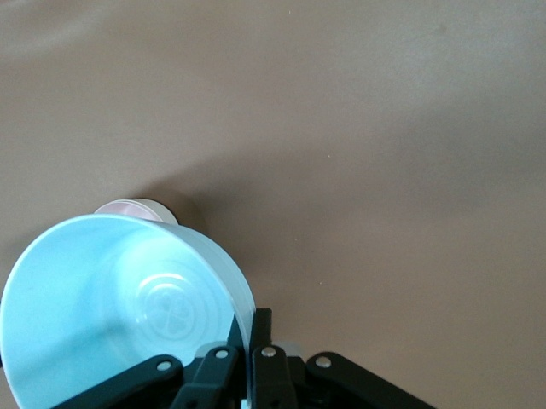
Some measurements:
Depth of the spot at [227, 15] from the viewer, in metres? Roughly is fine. About 0.38 metres from the camera.
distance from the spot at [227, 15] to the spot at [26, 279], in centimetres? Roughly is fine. It comes to 35 centimetres.
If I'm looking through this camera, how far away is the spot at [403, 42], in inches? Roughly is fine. Somewhere near 14 inches.
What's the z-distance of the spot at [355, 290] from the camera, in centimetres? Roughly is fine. The depth is 44 centimetres.
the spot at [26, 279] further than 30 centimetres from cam No.
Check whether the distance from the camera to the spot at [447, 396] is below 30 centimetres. No.
